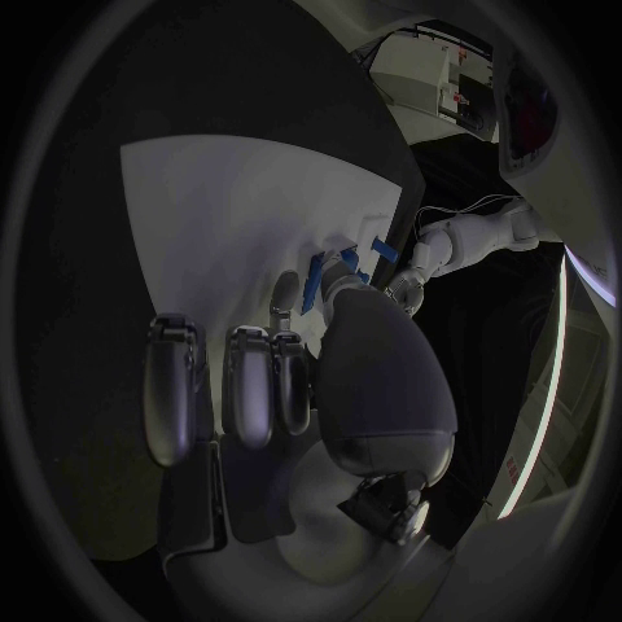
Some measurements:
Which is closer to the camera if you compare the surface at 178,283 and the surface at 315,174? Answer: the surface at 178,283
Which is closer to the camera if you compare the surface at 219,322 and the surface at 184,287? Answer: the surface at 184,287
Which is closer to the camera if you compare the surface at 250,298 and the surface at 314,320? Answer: the surface at 250,298
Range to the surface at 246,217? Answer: roughly 99 millimetres
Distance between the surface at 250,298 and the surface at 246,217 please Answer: roughly 54 millimetres
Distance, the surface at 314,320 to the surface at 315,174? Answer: roughly 160 millimetres
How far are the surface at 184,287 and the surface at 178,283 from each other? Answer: roughly 5 millimetres
